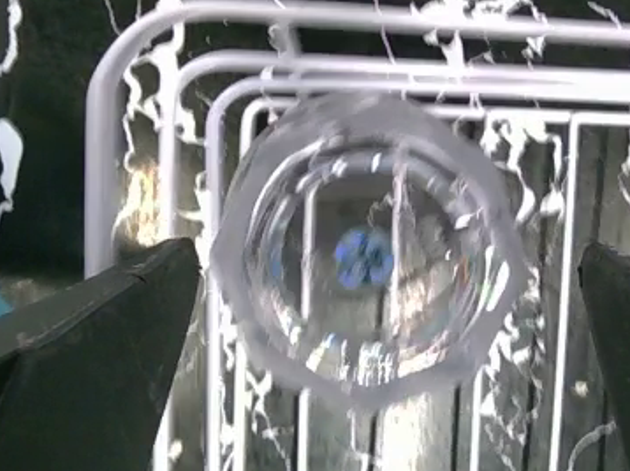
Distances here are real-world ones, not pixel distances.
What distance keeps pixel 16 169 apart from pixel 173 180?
5.3cm

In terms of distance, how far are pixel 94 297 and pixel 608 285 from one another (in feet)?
0.301

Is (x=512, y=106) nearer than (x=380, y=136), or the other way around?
(x=380, y=136)

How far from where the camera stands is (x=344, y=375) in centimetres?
15.1

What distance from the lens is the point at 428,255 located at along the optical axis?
14.7 centimetres

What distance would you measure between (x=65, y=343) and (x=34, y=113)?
16.9 cm

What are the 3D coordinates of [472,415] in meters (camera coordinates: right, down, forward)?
(0.061, 0.069, 0.264)

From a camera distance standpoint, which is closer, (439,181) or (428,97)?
(439,181)

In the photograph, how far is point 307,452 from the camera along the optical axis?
26.8 cm

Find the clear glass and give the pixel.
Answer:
(361,248)

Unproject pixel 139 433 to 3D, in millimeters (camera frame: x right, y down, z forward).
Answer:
(-31, 35, 129)

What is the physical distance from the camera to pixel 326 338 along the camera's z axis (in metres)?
0.149

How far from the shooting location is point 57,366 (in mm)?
97

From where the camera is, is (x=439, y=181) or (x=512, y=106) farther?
(x=512, y=106)

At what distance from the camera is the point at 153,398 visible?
0.446ft

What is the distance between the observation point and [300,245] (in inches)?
5.72

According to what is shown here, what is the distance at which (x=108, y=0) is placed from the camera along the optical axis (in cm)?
23.7

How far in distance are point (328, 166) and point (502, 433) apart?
0.167 m
